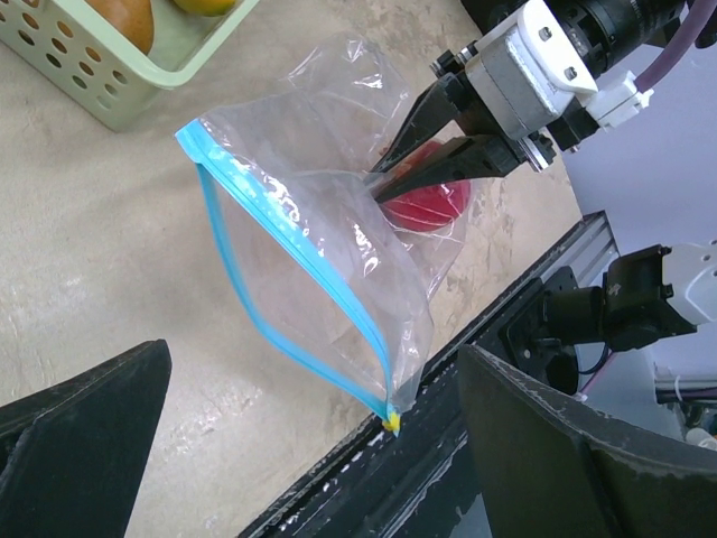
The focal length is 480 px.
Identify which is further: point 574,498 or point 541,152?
point 541,152

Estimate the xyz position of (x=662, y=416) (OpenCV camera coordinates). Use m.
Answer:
(0.485, 0.235, 0.787)

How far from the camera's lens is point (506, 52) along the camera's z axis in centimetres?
21.7

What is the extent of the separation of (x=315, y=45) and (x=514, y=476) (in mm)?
392

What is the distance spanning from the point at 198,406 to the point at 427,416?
0.681ft

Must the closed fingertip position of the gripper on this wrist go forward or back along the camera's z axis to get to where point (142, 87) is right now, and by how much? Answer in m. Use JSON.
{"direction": "forward", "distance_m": 0.080}

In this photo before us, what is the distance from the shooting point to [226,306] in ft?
1.009

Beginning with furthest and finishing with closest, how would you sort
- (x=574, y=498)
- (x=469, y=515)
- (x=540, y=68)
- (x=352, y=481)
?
1. (x=469, y=515)
2. (x=352, y=481)
3. (x=540, y=68)
4. (x=574, y=498)

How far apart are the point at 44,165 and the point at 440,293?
1.104 ft

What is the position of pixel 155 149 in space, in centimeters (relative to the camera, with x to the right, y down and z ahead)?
(-12.6, -7.4, 29.3)

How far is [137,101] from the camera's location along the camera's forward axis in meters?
0.242

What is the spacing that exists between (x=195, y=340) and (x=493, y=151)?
0.674 ft

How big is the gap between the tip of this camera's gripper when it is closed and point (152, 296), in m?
0.166

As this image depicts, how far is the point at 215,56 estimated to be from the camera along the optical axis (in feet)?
1.104

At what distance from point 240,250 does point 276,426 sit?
0.391 ft

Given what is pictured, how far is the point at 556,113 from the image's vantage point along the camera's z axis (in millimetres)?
220

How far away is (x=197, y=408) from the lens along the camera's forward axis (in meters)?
0.282

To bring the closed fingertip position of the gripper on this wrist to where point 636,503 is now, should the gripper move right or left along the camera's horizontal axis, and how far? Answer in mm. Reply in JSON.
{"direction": "right", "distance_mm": 50}

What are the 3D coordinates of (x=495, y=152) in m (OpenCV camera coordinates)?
(0.076, -0.064, 0.271)

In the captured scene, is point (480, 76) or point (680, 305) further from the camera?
point (680, 305)

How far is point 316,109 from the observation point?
391 millimetres

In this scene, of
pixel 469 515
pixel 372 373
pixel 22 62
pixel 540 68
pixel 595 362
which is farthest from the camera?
pixel 595 362

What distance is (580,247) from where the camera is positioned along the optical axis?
27.65 inches

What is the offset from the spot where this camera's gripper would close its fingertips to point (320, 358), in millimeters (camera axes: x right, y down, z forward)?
(-13, 39, 201)

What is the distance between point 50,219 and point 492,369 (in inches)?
9.38

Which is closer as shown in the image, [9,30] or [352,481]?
[9,30]

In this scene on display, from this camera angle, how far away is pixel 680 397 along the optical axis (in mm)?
777
